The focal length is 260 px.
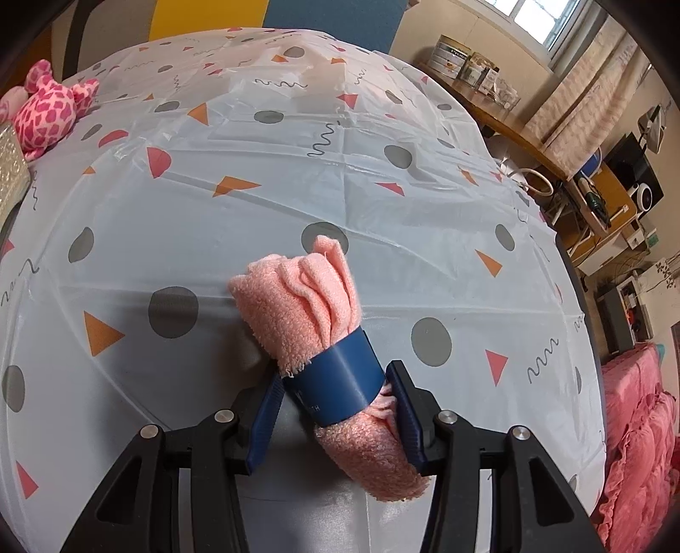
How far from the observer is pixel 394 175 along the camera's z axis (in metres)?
0.212

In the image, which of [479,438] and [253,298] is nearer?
[479,438]

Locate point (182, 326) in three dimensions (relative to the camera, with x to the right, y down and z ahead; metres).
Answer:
(-0.079, 0.015, 0.119)

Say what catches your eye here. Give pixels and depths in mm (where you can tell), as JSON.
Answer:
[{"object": "pink quilt", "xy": [638, 426]}, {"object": "dark blue band", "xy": [340, 387]}, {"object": "rolled peach towel", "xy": [306, 306], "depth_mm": 101}, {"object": "patterned tablecloth", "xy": [255, 192], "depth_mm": 169}]

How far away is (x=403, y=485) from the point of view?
0.078 meters

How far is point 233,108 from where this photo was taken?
201 mm

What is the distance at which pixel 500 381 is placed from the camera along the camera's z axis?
153 mm

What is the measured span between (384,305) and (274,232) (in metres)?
0.082

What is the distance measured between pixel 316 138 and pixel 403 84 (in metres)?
0.302

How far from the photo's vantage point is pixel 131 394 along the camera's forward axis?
0.313 ft

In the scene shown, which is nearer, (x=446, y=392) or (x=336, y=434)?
(x=336, y=434)

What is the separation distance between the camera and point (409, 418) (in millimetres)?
80

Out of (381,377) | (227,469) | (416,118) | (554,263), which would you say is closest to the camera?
(227,469)

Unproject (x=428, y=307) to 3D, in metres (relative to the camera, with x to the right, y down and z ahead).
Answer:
(0.062, 0.006, 0.163)

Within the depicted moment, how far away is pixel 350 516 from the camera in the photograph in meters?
0.096

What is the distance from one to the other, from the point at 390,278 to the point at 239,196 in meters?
0.117

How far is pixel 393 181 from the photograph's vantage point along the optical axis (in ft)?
0.683

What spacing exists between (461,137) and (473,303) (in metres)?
0.366
